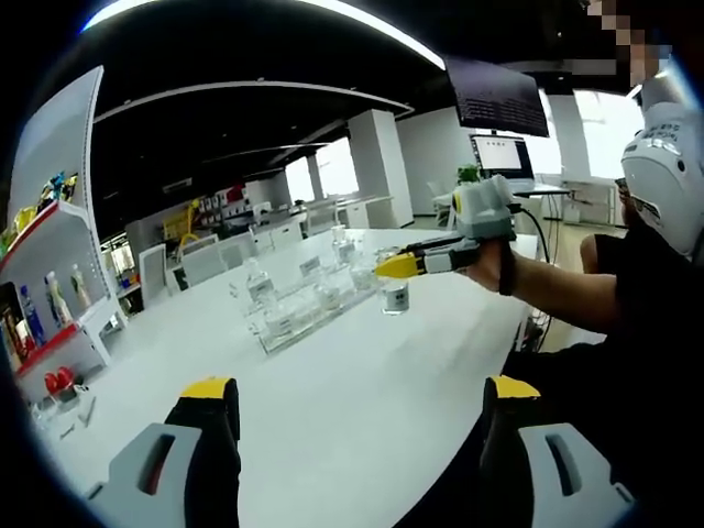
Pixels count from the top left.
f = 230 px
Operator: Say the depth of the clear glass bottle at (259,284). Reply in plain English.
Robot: Its depth is about 42 centimeters.
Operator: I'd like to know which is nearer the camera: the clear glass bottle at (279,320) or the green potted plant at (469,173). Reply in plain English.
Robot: The clear glass bottle is closer to the camera.
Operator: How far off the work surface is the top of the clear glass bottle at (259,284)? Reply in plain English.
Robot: It reaches 15 centimeters.
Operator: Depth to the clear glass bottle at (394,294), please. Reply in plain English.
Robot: It's about 31 centimeters away.
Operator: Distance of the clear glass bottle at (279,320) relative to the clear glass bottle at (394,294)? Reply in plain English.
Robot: I'd say 22 centimeters.
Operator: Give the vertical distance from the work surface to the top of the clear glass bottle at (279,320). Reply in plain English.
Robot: It reaches 7 centimeters.
